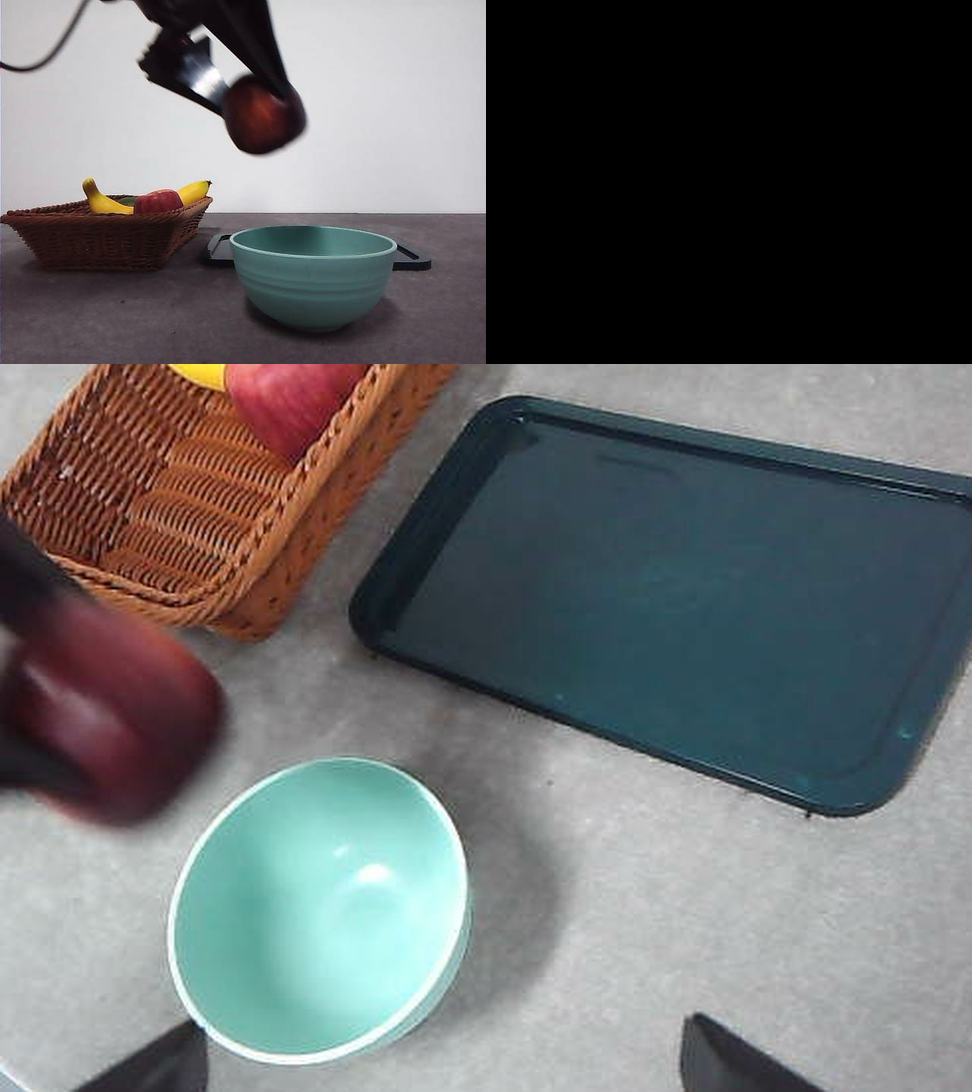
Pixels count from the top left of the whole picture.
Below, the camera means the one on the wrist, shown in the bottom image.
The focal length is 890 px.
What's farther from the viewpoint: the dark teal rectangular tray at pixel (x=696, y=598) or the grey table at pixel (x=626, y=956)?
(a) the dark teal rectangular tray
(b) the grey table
a

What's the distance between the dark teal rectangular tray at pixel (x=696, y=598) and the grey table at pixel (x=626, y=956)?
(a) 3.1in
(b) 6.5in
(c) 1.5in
b

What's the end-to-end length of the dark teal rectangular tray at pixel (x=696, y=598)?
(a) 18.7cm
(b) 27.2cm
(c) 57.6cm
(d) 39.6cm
b

